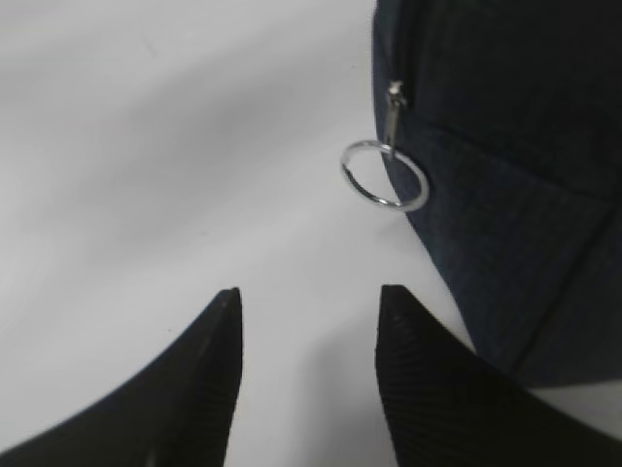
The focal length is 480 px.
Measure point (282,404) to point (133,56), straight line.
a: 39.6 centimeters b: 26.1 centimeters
b: 26.1 centimeters
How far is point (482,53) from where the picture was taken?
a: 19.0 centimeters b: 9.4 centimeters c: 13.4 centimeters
b: 9.4 centimeters
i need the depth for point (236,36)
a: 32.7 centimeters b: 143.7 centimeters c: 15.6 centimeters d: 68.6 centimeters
a: 32.7 centimeters
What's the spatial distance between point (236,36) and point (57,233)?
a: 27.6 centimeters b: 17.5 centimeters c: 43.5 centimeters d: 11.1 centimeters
b: 17.5 centimeters
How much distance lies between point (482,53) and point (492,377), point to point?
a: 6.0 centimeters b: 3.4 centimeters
a: 6.0 centimeters
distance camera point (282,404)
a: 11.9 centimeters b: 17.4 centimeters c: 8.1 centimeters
b: 17.4 centimeters
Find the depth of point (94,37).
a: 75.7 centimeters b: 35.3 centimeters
b: 35.3 centimeters
